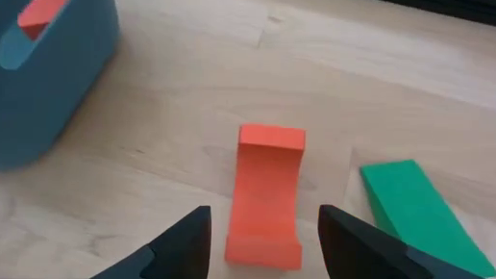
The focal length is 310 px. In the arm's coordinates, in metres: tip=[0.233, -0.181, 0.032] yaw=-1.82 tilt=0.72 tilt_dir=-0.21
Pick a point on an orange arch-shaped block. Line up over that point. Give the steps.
Orange arch-shaped block: at (265, 193)
Where the gripper would land: (259, 230)
Offset right in the image: about 0.004 m
Offset up in the image: about 0.017 m
Image right, in the arm's axes = (cos(yaw), sin(yaw)) = (cos(-1.82), sin(-1.82)) = (-0.247, -0.969)
Image up, in the arm's axes = (-sin(yaw), cos(yaw)) = (0.969, -0.247)
Move = offset right * image right + offset up * image up = 0.004 * (-0.247, -0.969) + 0.017 * (0.969, -0.247) = (0.015, -0.008) m
Goal = tip + move = (0.233, -0.181) + (0.015, -0.008) = (0.248, -0.189) m
Length of the move = sqrt(0.015^2 + (-0.008)^2) = 0.017 m
Lined up before the move (within 0.02 m)? 0.017 < 0.02, so yes
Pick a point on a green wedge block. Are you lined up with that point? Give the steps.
Green wedge block: at (420, 215)
Where the gripper would land: (259, 230)
Offset right in the image: about 0.072 m
Offset up in the image: about 0.006 m
Image right, in the arm's axes = (cos(yaw), sin(yaw)) = (cos(-1.82), sin(-1.82)) = (-0.247, -0.969)
Image up, in the arm's axes = (-sin(yaw), cos(yaw)) = (0.969, -0.247)
Move = offset right * image right + offset up * image up = 0.072 * (-0.247, -0.969) + 0.006 * (0.969, -0.247) = (-0.012, -0.071) m
Goal = tip + move = (0.233, -0.181) + (-0.012, -0.071) = (0.221, -0.252) m
Length of the move = sqrt((-0.012)^2 + (-0.071)^2) = 0.072 m
Lined up (within 0.02 m)? 0.072 >= 0.02, so no
